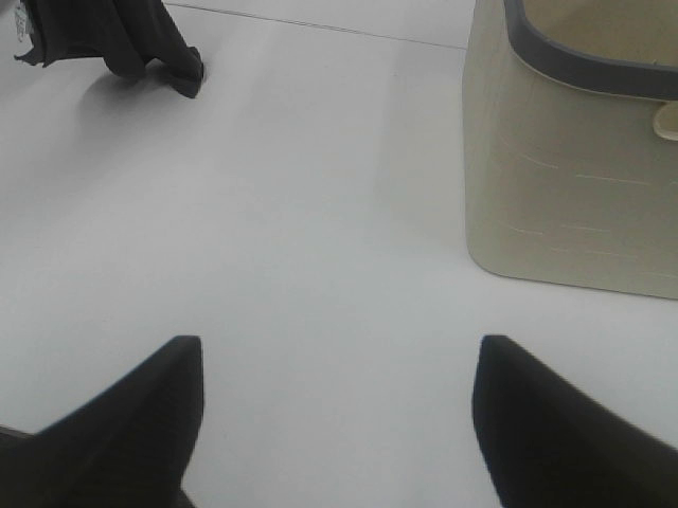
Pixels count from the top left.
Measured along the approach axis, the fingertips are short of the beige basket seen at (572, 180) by 22.9cm.
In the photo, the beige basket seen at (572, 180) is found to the right of the gripper.
